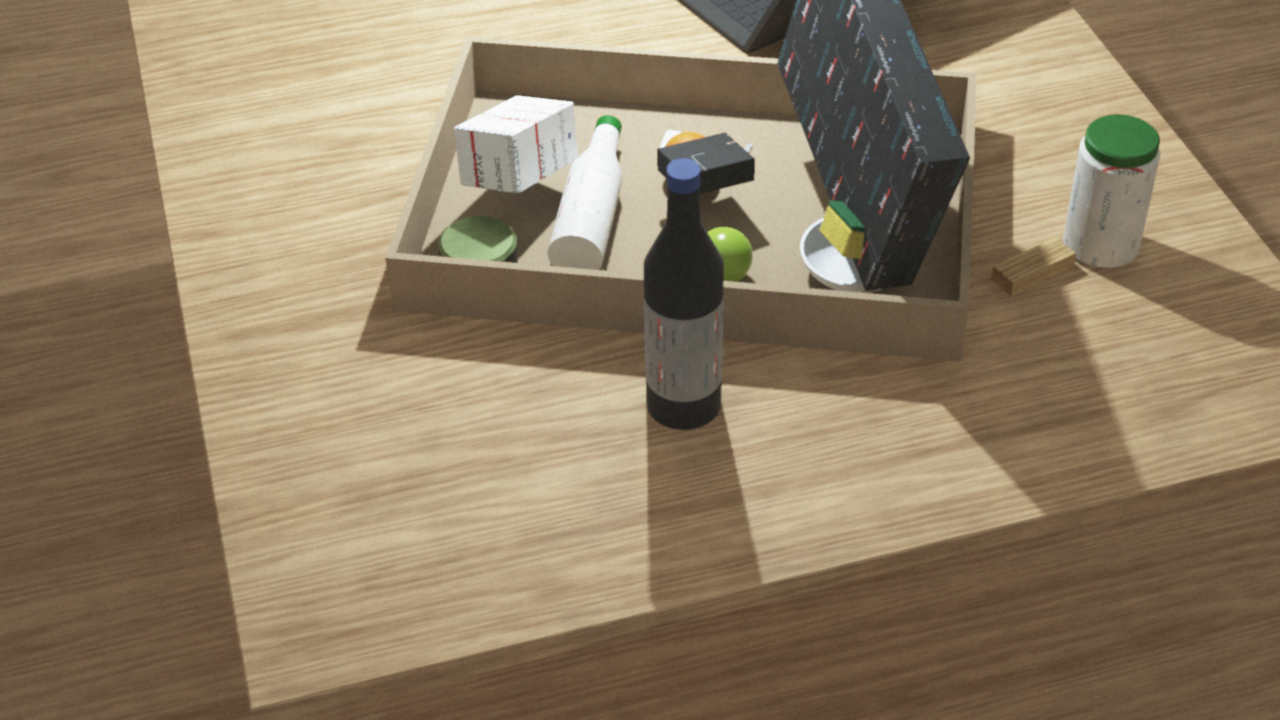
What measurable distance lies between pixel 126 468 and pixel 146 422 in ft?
0.32

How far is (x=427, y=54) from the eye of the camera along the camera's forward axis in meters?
2.35

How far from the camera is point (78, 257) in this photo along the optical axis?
322.6cm

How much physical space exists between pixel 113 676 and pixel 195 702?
0.422 feet

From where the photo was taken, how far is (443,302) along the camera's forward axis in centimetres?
199.5

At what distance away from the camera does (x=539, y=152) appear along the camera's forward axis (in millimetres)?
2054

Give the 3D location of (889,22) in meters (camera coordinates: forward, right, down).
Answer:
(1.894, 0.250, -0.338)

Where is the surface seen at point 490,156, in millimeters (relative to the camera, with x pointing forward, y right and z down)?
(2031, -161, -219)

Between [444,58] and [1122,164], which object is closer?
[1122,164]

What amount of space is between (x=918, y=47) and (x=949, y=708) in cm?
102.8

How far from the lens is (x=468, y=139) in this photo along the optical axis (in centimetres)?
203.7

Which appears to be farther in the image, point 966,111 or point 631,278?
point 966,111

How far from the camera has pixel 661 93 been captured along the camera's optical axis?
2.25m

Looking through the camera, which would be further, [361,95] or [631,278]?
[361,95]

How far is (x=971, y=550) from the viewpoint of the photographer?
179.7 cm

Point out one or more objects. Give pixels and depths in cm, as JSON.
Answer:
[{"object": "jar", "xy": [1112, 190], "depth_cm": 196.3}]

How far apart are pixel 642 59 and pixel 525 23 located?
0.786 feet

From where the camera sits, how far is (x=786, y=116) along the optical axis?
2.24m
